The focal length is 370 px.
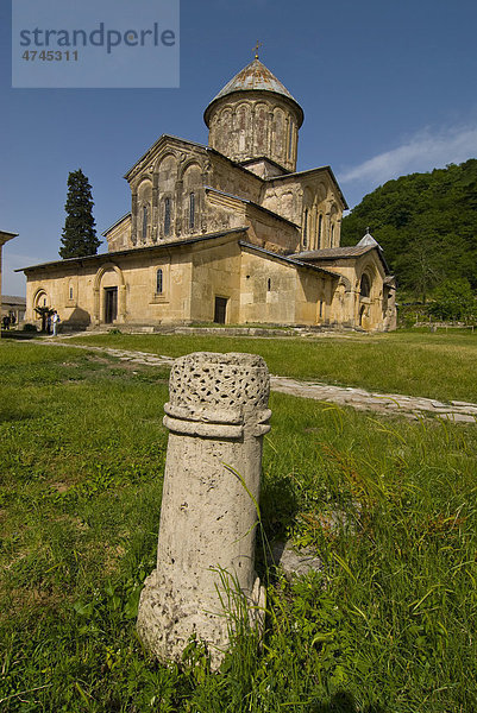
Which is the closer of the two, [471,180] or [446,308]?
[446,308]

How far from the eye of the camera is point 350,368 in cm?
793

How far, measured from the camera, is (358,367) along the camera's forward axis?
26.1 feet

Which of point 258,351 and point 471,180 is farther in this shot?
point 471,180

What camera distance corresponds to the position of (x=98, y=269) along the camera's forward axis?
854 inches

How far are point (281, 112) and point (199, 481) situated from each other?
2871cm

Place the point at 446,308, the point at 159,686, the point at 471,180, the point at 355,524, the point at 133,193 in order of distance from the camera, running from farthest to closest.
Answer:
the point at 471,180, the point at 446,308, the point at 133,193, the point at 355,524, the point at 159,686

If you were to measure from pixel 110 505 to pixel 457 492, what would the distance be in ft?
6.92

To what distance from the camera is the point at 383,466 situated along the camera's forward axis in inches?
83.0

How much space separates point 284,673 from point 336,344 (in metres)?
11.4

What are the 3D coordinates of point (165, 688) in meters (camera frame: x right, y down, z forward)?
(-0.26, 1.18, 1.32)

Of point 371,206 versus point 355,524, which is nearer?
point 355,524

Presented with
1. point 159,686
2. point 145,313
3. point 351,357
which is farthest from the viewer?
point 145,313

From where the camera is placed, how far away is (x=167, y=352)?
10547 millimetres

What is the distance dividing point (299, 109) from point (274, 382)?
83.4 feet

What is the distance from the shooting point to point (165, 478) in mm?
1590

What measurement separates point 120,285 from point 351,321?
13152 millimetres

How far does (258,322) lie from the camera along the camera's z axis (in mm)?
19156

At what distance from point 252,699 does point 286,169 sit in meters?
27.9

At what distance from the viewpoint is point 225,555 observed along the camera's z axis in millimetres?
1511

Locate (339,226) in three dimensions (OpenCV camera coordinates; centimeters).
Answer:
(785, -1011, 2878)

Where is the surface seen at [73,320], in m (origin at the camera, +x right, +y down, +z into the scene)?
(-10.43, -2.29, 23.39)

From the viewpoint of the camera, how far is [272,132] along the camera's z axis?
80.8ft
